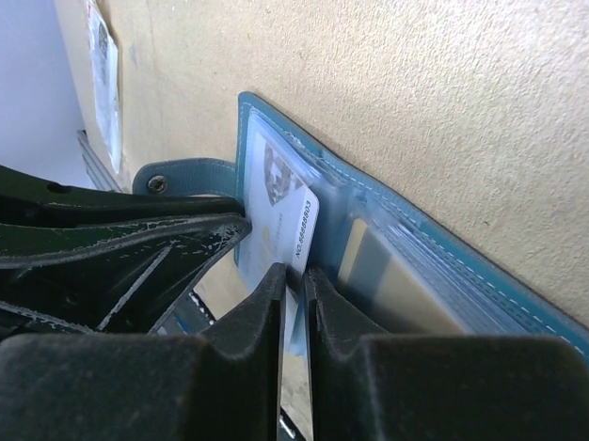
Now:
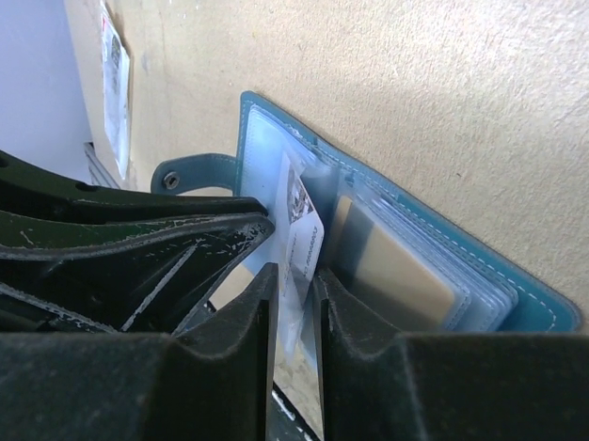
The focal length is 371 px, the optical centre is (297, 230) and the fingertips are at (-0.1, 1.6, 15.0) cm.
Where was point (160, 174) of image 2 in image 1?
[143, 177]
